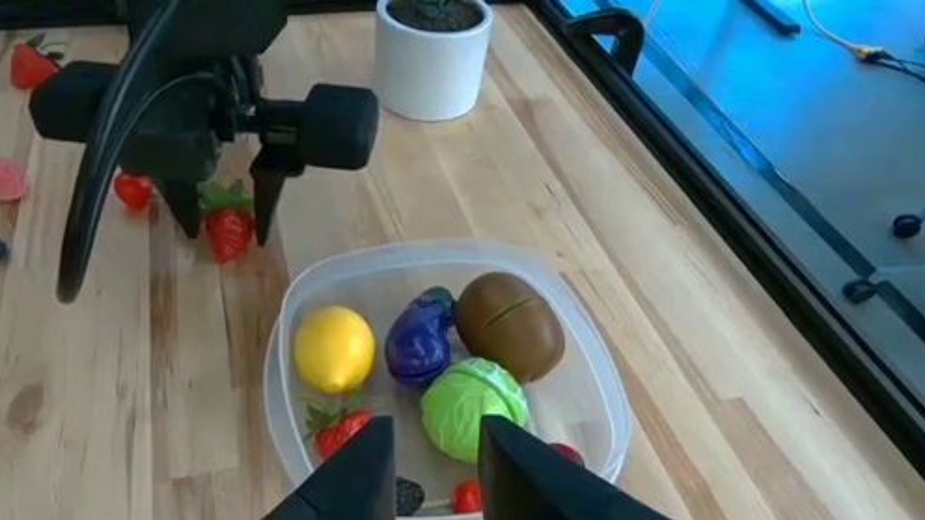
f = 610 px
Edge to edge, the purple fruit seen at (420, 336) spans 1.3 in.
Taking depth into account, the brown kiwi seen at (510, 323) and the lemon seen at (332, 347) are 3.7 in apart.
